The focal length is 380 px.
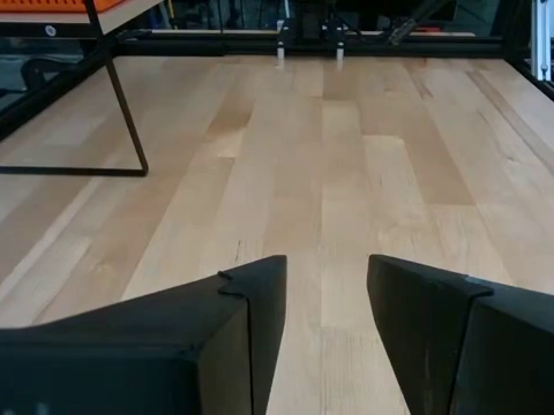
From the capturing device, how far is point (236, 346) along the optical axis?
5.3cm

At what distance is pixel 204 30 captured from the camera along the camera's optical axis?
771 mm

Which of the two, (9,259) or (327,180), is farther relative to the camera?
(327,180)

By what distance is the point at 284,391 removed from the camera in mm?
216

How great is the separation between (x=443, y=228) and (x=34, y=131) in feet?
1.65

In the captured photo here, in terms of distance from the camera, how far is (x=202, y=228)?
332mm

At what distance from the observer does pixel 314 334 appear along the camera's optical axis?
0.24 m

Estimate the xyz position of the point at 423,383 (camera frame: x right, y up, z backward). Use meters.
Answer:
(0.030, -0.036, -0.074)

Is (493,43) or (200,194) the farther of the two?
(493,43)

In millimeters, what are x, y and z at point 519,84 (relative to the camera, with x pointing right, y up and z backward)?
(377, 191, -559)

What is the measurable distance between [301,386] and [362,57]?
612mm

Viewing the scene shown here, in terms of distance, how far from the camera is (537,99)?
20.33 inches

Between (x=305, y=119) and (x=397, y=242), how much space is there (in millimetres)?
243

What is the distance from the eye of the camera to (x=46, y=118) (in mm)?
524

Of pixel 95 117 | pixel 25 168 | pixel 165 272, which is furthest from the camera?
pixel 95 117

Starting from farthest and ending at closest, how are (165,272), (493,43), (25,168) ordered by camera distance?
(493,43) > (25,168) > (165,272)

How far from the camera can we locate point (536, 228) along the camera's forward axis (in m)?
0.31

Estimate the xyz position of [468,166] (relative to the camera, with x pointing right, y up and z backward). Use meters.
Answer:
(0.206, 0.044, -0.393)

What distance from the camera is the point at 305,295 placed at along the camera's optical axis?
0.27 m

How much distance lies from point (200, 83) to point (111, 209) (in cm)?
31.6

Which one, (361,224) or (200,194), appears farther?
(200,194)

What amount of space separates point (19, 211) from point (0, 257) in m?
0.06

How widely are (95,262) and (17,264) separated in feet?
0.20
